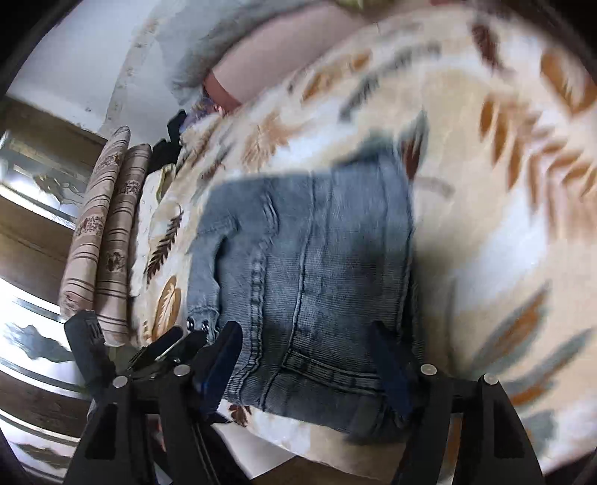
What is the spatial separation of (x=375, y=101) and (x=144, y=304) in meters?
0.600

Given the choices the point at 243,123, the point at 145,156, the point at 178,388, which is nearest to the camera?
the point at 178,388

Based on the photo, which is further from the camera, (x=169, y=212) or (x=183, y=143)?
(x=183, y=143)

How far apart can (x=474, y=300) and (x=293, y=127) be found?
1.008 feet

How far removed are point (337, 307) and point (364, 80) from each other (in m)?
0.291

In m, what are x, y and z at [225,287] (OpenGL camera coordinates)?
(-0.063, -0.021, -0.182)

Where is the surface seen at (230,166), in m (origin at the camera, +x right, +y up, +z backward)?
(-0.129, 0.174, -0.379)

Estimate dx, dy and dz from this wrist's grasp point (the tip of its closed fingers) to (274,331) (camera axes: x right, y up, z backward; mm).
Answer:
(-19, -9, -15)

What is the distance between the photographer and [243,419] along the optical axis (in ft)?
0.634

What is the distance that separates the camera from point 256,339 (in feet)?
0.482

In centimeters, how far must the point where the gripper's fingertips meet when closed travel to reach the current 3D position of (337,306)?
2.3

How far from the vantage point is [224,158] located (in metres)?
0.416

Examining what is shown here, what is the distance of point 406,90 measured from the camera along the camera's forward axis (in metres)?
0.164

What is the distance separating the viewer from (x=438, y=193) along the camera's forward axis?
0.132 m

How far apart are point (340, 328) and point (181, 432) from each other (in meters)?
0.100

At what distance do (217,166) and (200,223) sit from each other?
0.259m

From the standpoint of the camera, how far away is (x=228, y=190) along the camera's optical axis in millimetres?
213

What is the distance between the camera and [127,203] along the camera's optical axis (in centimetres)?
57.2

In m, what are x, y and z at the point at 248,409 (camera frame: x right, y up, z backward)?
(-0.053, -0.146, -0.190)

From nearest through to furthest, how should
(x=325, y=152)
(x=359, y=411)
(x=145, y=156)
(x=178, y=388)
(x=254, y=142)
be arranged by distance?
(x=178, y=388) → (x=359, y=411) → (x=325, y=152) → (x=254, y=142) → (x=145, y=156)

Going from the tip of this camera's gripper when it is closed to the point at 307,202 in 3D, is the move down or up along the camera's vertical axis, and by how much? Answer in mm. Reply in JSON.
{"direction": "up", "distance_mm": 79}

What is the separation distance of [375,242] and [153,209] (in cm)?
71.9

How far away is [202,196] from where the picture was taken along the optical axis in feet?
1.346

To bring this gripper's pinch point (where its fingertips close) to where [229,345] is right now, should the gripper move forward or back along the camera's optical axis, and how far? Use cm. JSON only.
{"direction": "back", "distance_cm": 3.4}

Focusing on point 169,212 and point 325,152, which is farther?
point 169,212

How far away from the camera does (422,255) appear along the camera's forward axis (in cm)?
12.9

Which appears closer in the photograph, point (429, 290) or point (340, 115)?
point (429, 290)
